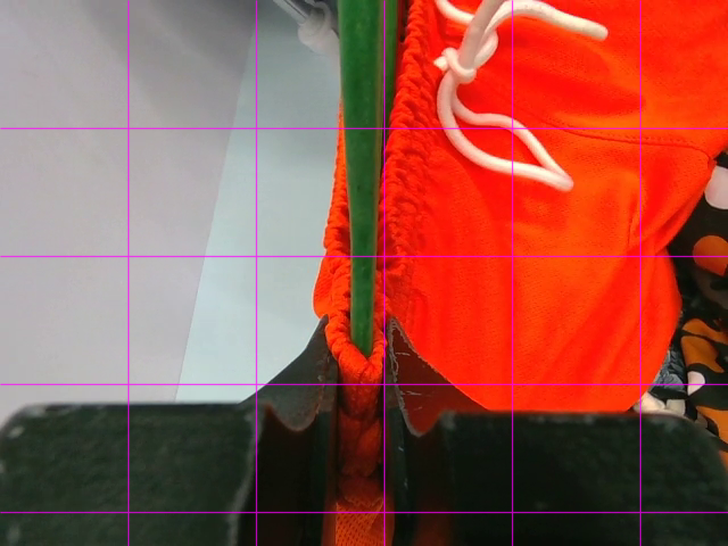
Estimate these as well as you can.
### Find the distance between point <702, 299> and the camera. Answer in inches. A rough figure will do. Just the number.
10

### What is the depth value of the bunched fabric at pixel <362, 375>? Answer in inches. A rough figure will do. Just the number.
4

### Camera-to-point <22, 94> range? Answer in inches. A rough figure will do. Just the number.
19

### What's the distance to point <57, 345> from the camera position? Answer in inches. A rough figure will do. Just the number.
22

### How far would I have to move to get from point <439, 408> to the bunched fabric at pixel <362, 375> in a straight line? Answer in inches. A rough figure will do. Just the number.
1

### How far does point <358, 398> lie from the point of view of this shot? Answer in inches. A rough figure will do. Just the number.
4

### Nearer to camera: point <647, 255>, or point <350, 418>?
point <350, 418>

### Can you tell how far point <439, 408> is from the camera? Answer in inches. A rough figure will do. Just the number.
3

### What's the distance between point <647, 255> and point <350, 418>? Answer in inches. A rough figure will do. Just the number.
8

